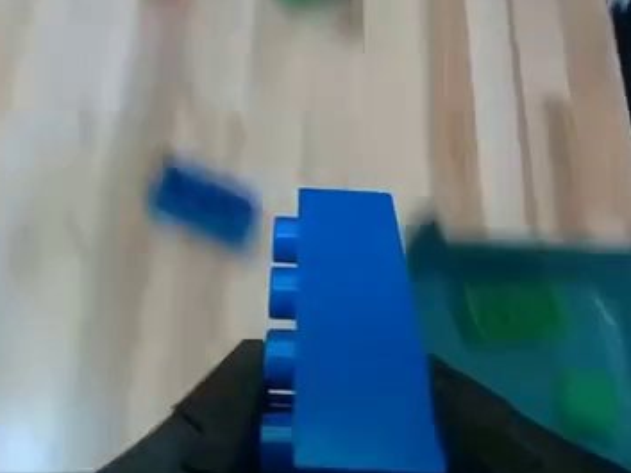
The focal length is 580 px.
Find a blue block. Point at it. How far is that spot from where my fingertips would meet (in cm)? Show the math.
Where the fingertips would meet: at (321, 367), depth ≈ 11.0 cm
Blue block: at (197, 197), depth ≈ 35.1 cm
Ahead = object depth - fingertip depth = 35.1 - 11.0 = 24.1 cm
Right of the fingertips ≈ -5.3 cm
Down from the fingertips ≈ -6.1 cm
Distance = √(ahead² + right² + down²) = √(24.1² + (-5.3)² + (-6.1)²) = 25.4 cm
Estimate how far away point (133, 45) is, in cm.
40.4
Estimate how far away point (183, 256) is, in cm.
35.7
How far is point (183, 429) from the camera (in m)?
0.069
